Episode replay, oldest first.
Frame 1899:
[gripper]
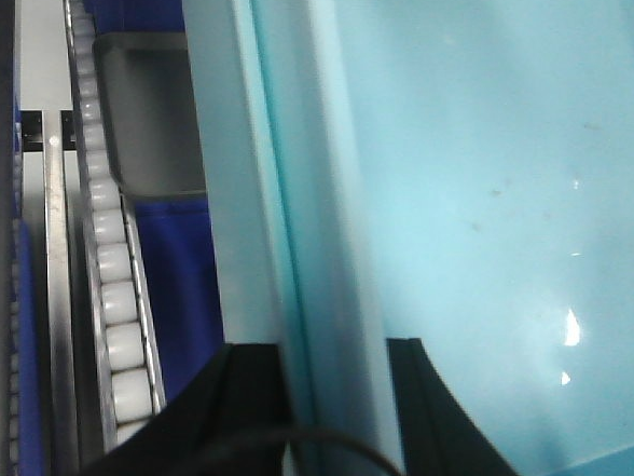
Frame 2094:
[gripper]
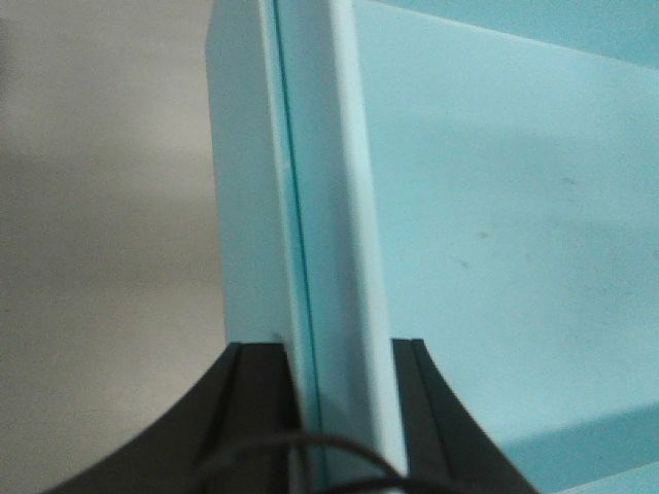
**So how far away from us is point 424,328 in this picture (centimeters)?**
18.0

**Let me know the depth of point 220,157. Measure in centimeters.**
19.0

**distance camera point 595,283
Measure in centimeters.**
23.8

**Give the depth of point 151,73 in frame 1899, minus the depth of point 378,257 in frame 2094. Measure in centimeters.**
47.5

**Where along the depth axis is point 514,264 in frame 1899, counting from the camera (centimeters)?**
19.6

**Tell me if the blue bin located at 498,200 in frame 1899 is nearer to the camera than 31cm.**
Yes

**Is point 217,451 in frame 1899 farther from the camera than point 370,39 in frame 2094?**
No

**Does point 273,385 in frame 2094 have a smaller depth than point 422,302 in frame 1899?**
Yes

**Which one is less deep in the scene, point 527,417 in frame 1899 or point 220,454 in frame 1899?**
point 220,454 in frame 1899

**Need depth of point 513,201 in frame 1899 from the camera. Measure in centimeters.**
19.6

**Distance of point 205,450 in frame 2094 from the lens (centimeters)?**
6.9

